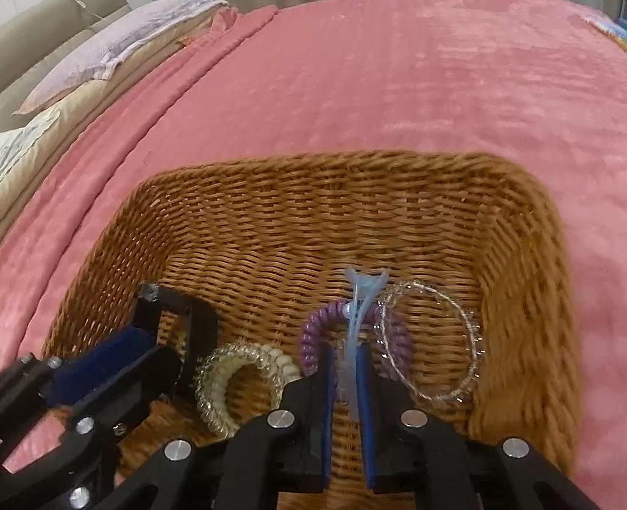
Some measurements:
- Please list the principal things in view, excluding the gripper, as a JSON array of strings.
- ["wicker basket", "light blue clip-like item", "purple coil hair tie", "pale yellow coil hair tie", "clear beaded bracelet", "pink bedspread", "pillow"]
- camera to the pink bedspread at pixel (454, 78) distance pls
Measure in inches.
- 12.8 in
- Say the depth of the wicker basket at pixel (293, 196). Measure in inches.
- 7.9 in
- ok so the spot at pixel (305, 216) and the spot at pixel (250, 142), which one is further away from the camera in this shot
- The spot at pixel (250, 142)
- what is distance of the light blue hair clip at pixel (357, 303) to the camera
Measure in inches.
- 6.0 in
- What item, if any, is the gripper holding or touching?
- The gripper's jaws are positioned around a slender light blue, clip-like item.
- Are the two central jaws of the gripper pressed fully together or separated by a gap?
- The two central jaws are separated by a narrow gap.
